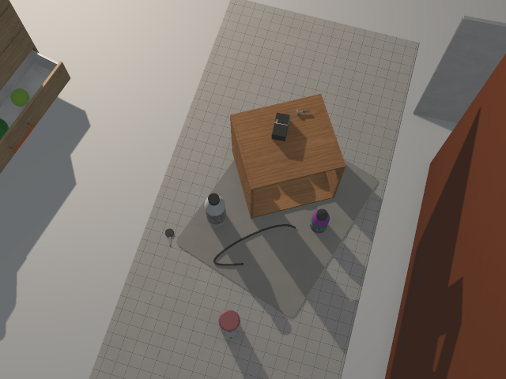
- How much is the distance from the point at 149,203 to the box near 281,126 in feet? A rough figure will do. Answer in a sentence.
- From the point at 149,203 to the box near 281,126 it is 4 feet.
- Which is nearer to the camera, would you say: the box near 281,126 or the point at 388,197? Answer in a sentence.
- The nearer to the camera, of the box near 281,126 and the point at 388,197, is the box near 281,126.
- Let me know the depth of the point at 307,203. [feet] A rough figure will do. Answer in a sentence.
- Measured from the camera, the point at 307,203 is 6 feet away.
